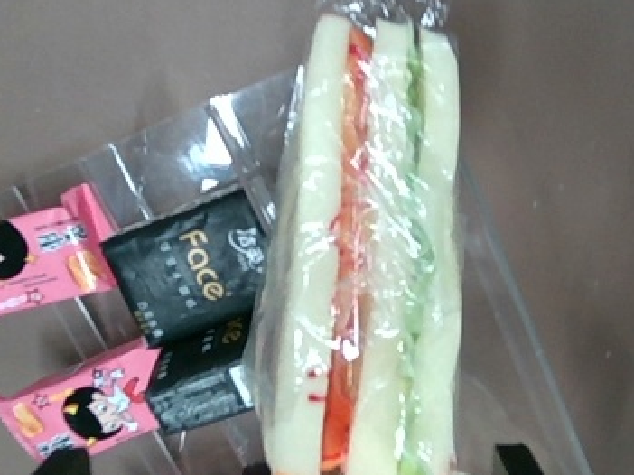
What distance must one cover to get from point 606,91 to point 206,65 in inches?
9.03

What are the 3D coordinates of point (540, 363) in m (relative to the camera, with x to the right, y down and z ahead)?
(0.142, 0.080, 0.440)

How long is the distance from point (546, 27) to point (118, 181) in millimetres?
263

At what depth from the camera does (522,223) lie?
0.415 meters

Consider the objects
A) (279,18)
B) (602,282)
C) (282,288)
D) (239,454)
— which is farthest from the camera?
(239,454)

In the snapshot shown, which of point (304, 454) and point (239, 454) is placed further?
point (239, 454)

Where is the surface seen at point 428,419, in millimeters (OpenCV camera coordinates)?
(28, 46, 175)

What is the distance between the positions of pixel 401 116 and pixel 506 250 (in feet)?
0.768

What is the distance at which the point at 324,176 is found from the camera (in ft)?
0.654

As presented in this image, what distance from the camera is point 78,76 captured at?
1.326ft

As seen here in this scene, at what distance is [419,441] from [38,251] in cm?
25.8

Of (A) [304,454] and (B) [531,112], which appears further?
(B) [531,112]

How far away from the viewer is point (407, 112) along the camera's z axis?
209mm

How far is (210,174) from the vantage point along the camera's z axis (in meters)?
0.414

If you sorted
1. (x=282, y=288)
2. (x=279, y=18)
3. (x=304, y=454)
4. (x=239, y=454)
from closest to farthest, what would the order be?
(x=304, y=454)
(x=282, y=288)
(x=279, y=18)
(x=239, y=454)

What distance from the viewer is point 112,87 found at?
0.405m

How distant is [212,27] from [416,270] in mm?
254

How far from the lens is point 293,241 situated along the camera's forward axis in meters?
0.194

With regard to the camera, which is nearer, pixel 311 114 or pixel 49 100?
pixel 311 114

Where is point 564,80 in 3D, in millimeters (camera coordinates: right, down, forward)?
(141, -90, 390)

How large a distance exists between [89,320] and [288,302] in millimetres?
298

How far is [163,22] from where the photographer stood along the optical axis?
39.3 cm

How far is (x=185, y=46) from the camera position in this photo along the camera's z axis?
396 millimetres
